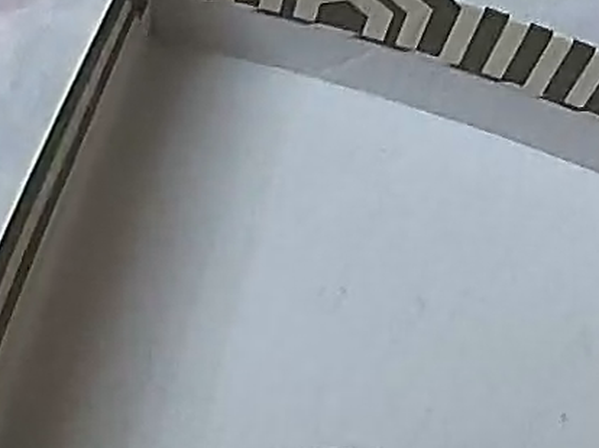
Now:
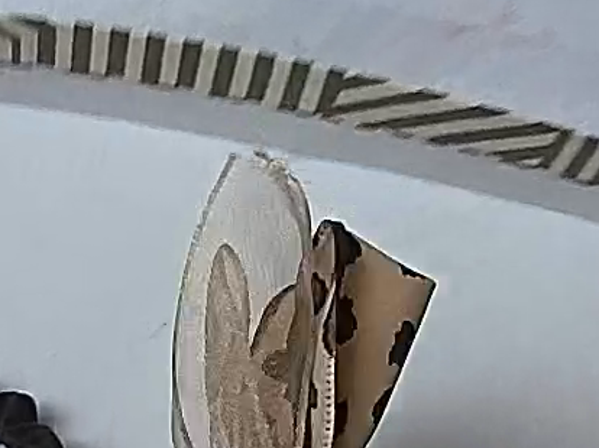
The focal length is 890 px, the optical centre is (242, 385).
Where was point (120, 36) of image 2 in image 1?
[540, 34]
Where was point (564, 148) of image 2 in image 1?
out of view
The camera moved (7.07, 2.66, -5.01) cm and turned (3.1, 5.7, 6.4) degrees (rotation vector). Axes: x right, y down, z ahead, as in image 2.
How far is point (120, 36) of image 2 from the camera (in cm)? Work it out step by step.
Same point in image 1: (540, 34)
Lens distortion: too large to triangulate
Estimated depth ≈ 23.0 cm
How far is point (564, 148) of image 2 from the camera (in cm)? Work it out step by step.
Same point in image 1: out of view, so can't triangulate
Estimated depth ≈ 25.2 cm
